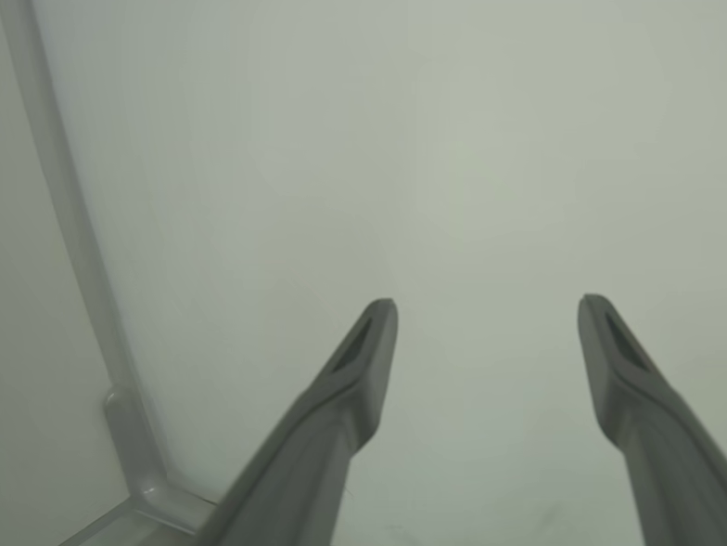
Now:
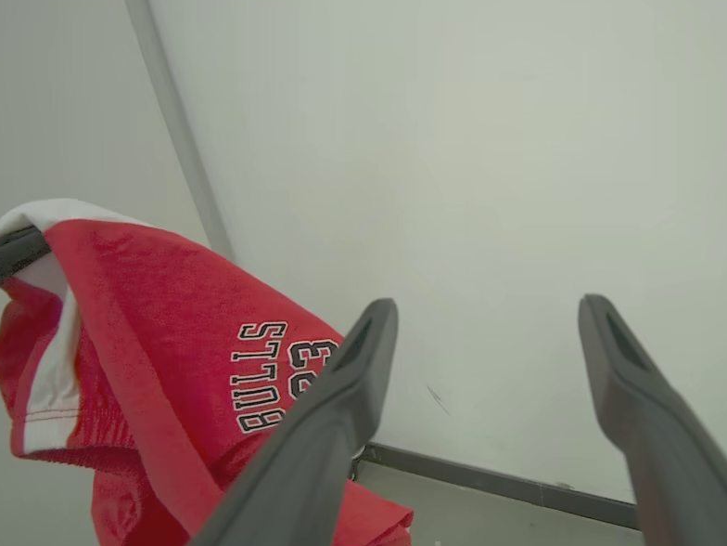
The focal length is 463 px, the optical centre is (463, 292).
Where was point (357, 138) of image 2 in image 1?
[240, 133]
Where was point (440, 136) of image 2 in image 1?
[339, 132]
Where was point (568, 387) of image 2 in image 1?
[497, 474]
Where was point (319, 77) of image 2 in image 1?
[197, 52]
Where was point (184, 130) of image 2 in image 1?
[46, 115]
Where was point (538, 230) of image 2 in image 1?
[460, 264]
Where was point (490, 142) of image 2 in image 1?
[400, 143]
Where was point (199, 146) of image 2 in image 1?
[65, 136]
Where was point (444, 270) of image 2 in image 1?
[344, 310]
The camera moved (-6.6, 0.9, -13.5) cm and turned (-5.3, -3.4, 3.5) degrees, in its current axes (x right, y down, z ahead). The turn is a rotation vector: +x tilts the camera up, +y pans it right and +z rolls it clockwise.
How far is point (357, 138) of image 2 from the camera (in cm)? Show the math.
Same point in image 1: (240, 133)
Lens distortion: small
With the camera's turn undone = (240, 133) rotated by (5.3, 3.4, -3.5) degrees = (255, 102)
Shift in x = 255 - 357 = -102 px
Pixels from centre = 255 - 463 = -208 px
Depth = (focal length · move right - pixels from centre · move ahead) / shift = (463 · (-6.6) - (-208) · (-13.5)) / (-102) = (-3055.8 - 2808) / (-102) = -5863.8 / (-102) = 57.5 cm
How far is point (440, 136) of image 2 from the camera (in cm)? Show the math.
Same point in image 1: (339, 132)
Lens distortion: small
With the camera's turn undone = (339, 132) rotated by (5.3, 3.4, -3.5) degrees = (353, 93)
Shift in x = 353 - 440 = -87 px
Pixels from centre = 353 - 463 = -110 px
Depth = (focal length · move right - pixels from centre · move ahead) / shift = (463 · (-6.6) - (-110) · (-13.5)) / (-87) = (-3055.8 - 1485) / (-87) = -4540.8 / (-87) = 52.2 cm
